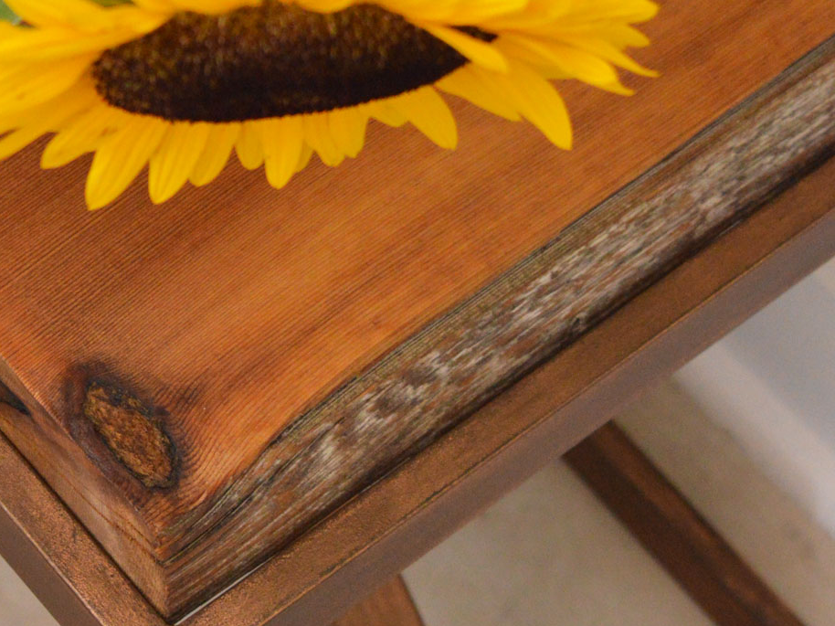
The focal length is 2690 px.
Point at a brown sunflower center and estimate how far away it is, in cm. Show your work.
Pixel: (269, 62)
Edge pixels: (94, 77), (452, 50)
Size in the image = √((452 − 94)² + (77 − 50)²) = 359 px
Actual size ≈ 8.5 cm
Distance = focal length × actual size ÷ size in the image = 2690 × 8.5 ÷ 359 = 63.7 cm
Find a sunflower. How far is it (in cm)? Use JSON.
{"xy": [275, 58], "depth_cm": 63.0}
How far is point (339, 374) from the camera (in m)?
0.774
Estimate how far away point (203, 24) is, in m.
0.624
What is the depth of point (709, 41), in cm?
82.4
